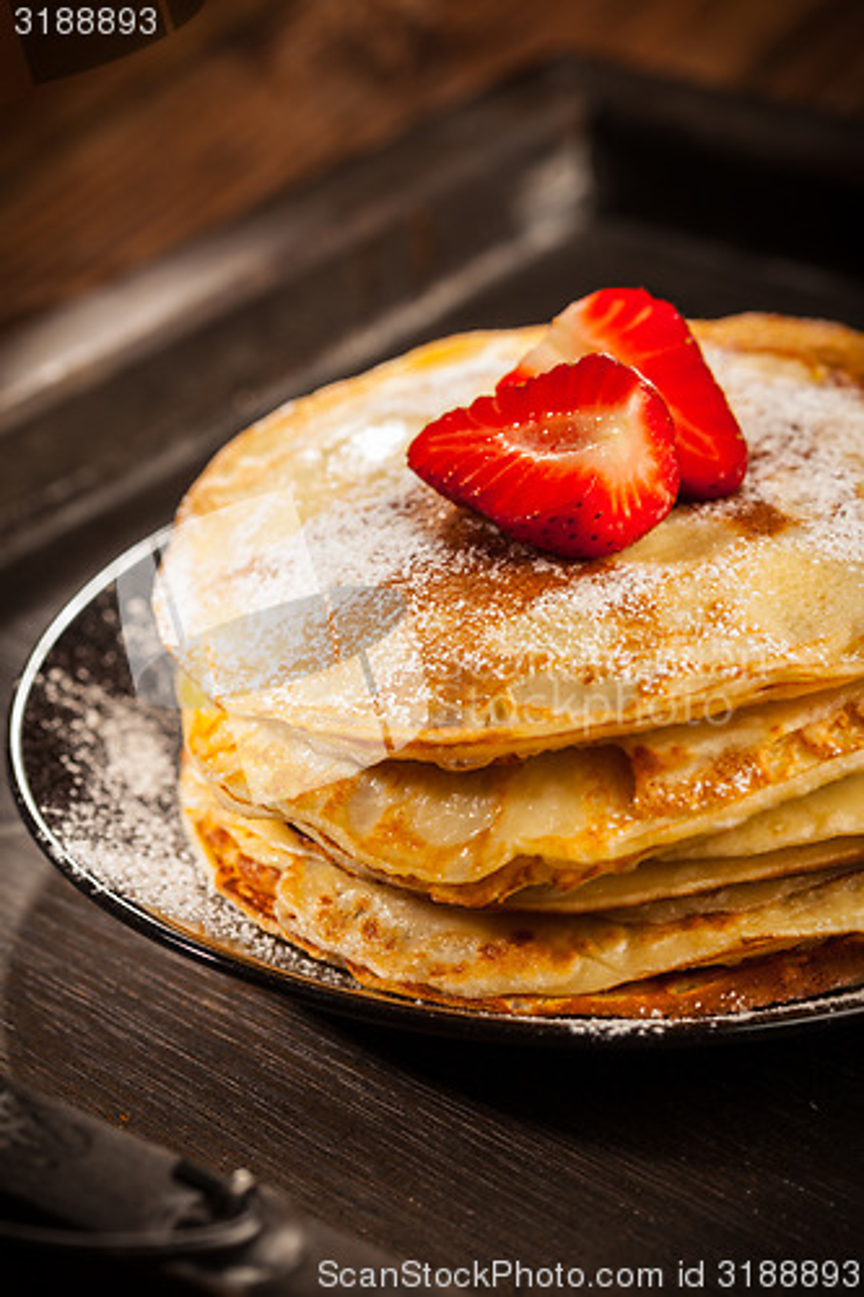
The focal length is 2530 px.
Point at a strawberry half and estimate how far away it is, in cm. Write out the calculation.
Position in the image: (559, 457)
Edge pixels: (408, 457), (675, 460)
Size in the image = √((675 - 408)² + (460 - 457)²) = 267 px
Physical size ≈ 3.6 cm
Distance = focal length · physical size / size in the image = 2530 · 3.6 / 267 = 34.1 cm
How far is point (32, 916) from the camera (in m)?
0.388
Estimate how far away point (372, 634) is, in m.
0.343
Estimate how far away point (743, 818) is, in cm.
32.5
